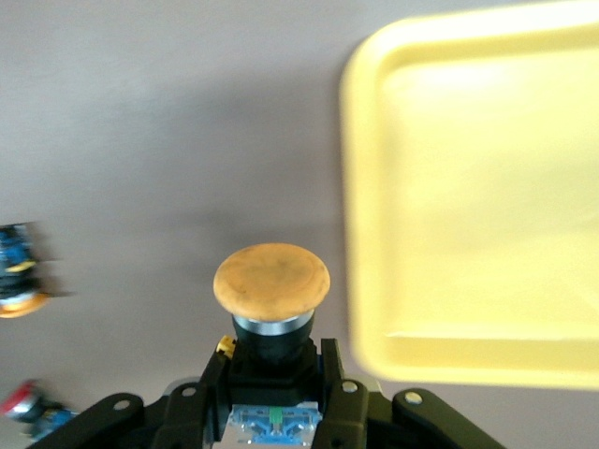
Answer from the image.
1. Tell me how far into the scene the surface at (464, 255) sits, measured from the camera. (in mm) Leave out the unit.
278
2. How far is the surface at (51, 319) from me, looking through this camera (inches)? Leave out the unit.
14.5
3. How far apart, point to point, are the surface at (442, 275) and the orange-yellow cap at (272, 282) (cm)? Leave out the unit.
20.7
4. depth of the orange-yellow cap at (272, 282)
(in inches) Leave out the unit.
4.7
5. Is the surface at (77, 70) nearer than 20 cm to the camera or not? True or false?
false
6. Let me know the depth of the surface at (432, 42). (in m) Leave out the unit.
0.206
